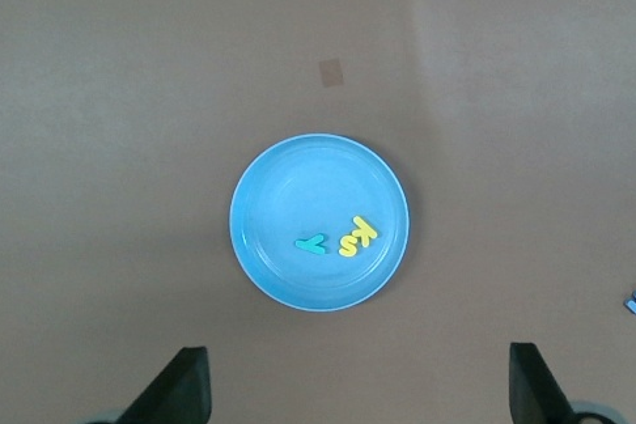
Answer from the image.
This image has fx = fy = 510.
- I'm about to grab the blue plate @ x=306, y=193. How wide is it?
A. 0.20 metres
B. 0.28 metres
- A.
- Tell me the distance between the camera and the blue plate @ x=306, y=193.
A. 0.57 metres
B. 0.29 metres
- A.
